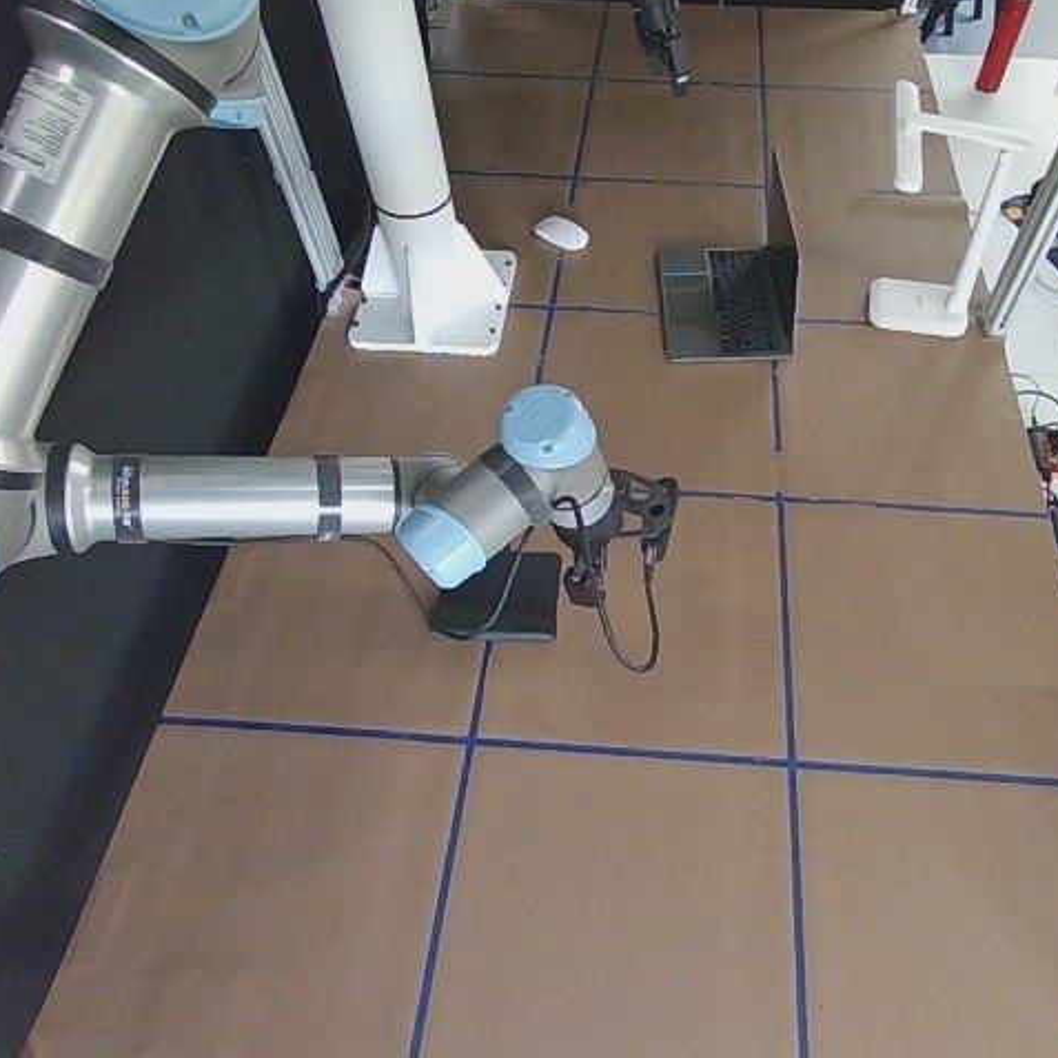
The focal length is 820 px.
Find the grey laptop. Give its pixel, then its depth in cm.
(741, 300), 149.5 cm
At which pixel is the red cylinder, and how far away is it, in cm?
(1008, 27), 200.6 cm
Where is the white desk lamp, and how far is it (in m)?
(894, 307), 1.454 m
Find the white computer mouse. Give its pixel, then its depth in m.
(566, 234), 1.571 m
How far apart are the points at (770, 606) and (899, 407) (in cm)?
44.9
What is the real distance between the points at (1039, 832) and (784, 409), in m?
0.707
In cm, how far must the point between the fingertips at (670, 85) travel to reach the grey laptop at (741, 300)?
37.9
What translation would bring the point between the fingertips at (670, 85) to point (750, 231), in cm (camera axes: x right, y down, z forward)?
17.0, 16.9, 23.0
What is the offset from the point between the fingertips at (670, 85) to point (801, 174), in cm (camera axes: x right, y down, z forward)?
29.5, 1.0, 34.0
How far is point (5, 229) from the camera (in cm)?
51.7
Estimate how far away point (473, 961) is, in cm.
88.8
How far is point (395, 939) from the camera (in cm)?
89.8
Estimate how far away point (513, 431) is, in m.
0.690
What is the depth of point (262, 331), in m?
1.444
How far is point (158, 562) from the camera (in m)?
1.177
